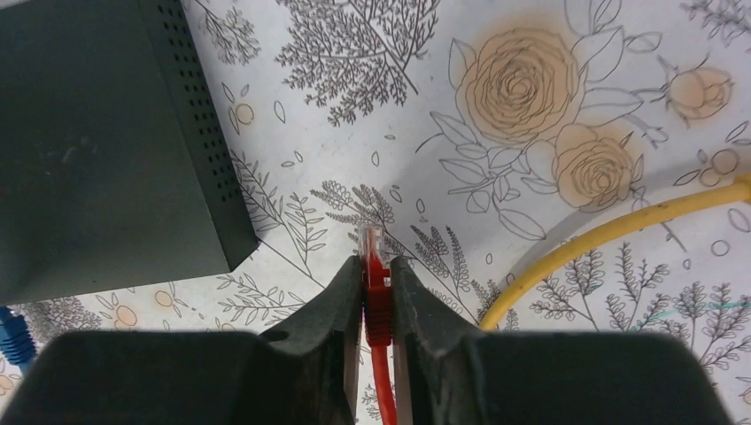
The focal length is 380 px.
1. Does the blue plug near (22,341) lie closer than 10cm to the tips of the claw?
no
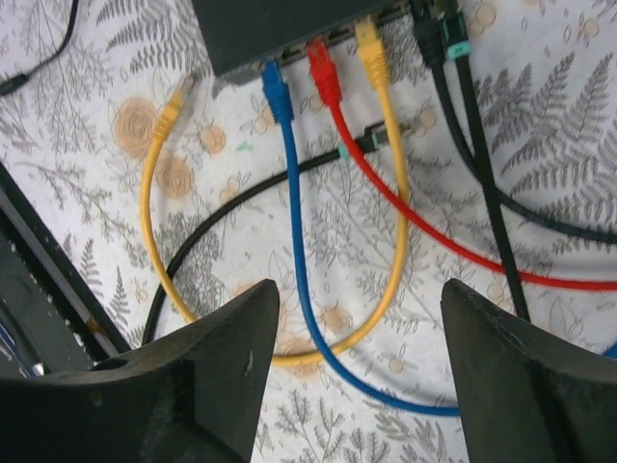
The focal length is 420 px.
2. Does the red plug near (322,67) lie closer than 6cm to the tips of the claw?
no
